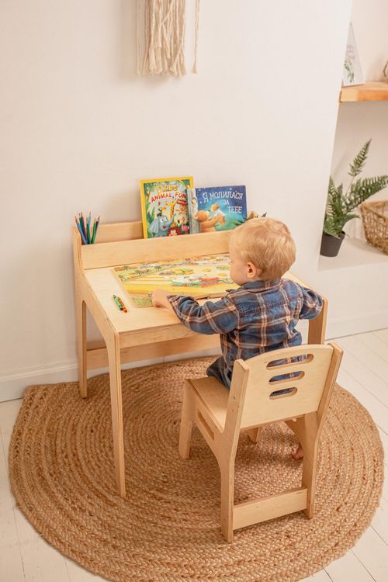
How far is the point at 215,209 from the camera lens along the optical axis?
2240mm

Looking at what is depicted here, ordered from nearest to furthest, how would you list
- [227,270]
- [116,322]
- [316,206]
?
1. [116,322]
2. [227,270]
3. [316,206]

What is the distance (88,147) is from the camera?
6.66 ft

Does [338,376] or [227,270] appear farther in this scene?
[338,376]

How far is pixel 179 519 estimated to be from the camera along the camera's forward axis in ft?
5.86

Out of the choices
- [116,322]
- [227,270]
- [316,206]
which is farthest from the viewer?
[316,206]

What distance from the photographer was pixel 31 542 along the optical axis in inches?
66.5

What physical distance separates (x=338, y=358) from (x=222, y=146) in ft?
3.42

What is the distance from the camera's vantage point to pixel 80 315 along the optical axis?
2178mm

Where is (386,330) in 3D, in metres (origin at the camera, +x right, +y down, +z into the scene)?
(0.97, 0.20, 2.91)

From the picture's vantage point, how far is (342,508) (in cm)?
185

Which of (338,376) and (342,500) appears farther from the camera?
(338,376)

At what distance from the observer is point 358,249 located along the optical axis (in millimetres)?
2871

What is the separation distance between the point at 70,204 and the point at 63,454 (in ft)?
2.90

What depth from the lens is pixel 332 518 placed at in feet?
5.93

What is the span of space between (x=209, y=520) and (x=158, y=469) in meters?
0.28

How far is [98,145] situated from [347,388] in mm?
1410

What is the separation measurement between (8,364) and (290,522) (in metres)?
1.20

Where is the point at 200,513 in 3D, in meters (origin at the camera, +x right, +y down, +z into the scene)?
(0.02, 0.70, 1.81)

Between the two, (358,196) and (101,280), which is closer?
(101,280)

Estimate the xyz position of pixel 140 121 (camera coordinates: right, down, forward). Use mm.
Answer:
(-189, -603, 2061)

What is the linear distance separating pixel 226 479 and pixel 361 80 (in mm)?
1824

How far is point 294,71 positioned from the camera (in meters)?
2.21
